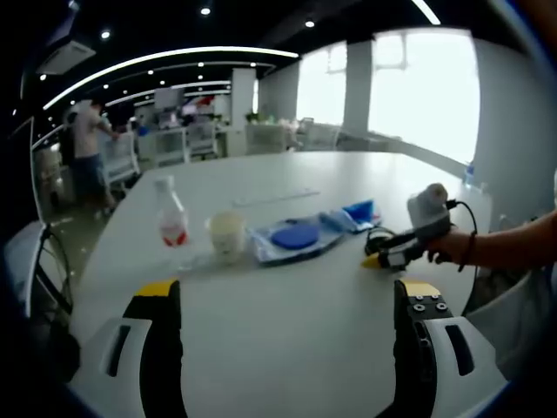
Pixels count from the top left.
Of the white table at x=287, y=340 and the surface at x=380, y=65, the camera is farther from the surface at x=380, y=65.
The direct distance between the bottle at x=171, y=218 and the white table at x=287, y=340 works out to 25 centimetres.
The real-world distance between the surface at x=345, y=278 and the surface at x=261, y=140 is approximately 188 centimetres.
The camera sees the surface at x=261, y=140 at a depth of 194 centimetres.
